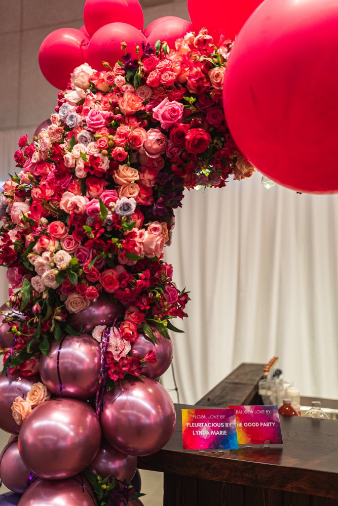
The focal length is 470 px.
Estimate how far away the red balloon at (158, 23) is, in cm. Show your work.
Edge pixels: (145, 37), (173, 16)
Actual span ~ 13.0 cm
Apparent span = sqrt((173 - 145)**2 + (37 - 16)**2) = 35 px
Distance = focal length * actual span / apparent span = 470 * 13.0 / 35 = 174.6 cm
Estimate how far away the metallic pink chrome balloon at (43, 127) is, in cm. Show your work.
Edge pixels: (33, 135), (50, 120)
Actual span ~ 9.9 cm
Apparent span = sqrt((50 - 33)**2 + (135 - 120)**2) = 23 px
Distance = focal length * actual span / apparent span = 470 * 9.9 / 23 = 202.3 cm
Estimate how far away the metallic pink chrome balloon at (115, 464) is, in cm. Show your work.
Edge pixels: (95, 456), (134, 476)
Actual span ~ 13.3 cm
Apparent span = sqrt((134 - 95)**2 + (476 - 456)**2) = 44 px
Distance = focal length * actual span / apparent span = 470 * 13.3 / 44 = 142.1 cm
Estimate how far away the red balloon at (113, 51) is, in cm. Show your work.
Edge pixels: (87, 61), (145, 39)
Actual span ~ 21.8 cm
Apparent span = sqrt((145 - 87)**2 + (61 - 39)**2) = 62 px
Distance = focal length * actual span / apparent span = 470 * 21.8 / 62 = 165.3 cm
